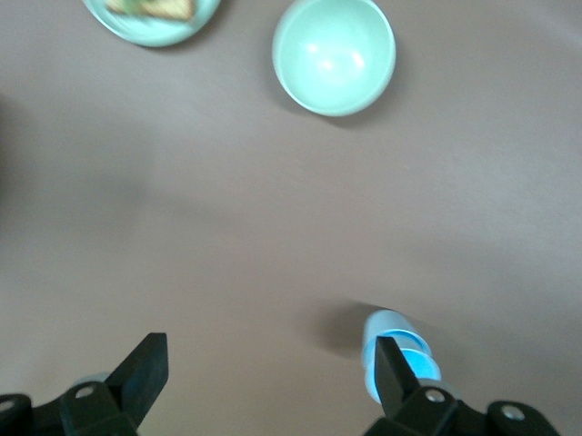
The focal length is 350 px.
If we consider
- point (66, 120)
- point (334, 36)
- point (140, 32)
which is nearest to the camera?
point (334, 36)

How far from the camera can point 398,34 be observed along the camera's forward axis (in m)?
0.438

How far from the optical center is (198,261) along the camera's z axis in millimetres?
517

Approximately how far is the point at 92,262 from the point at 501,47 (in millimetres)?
636

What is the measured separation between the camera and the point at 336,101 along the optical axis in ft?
1.425

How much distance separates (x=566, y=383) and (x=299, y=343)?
1.227ft

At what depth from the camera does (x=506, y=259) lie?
0.468 metres

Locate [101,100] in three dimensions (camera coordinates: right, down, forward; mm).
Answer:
(-273, -172, 495)

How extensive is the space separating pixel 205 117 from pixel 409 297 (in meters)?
0.378

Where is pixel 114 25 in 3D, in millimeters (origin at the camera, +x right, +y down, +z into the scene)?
(-235, -257, 457)

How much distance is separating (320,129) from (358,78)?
0.257 feet

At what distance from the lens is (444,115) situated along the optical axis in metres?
0.448

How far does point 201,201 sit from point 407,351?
330mm

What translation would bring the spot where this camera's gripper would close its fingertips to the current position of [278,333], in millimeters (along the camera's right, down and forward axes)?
(-12, 103, 357)

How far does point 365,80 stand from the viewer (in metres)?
0.430

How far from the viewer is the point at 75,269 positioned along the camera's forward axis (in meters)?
0.541

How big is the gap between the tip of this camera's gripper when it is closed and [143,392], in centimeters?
5.8

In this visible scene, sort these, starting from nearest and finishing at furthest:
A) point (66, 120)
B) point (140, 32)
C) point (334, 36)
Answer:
point (334, 36)
point (140, 32)
point (66, 120)

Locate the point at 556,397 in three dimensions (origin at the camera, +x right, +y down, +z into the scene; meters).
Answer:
(0.368, 0.247, 0.491)

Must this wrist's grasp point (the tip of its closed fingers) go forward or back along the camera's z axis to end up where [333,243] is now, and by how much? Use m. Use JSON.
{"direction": "forward", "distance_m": 0.326}

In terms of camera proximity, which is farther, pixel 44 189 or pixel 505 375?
pixel 44 189

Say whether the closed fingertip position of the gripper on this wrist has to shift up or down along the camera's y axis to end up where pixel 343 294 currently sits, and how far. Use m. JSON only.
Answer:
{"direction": "down", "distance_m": 0.041}

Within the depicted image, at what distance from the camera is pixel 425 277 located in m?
0.484

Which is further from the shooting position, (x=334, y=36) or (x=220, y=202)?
(x=220, y=202)

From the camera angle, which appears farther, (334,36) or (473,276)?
(473,276)

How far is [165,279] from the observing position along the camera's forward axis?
52.7 cm

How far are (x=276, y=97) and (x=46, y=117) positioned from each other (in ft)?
1.113
